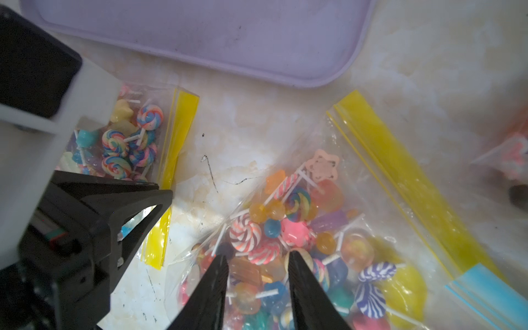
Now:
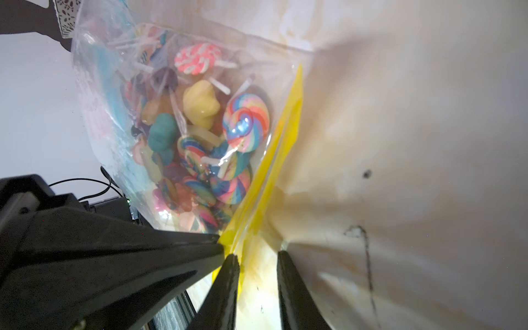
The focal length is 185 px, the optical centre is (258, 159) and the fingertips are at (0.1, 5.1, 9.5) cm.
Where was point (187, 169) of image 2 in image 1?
[109, 154]
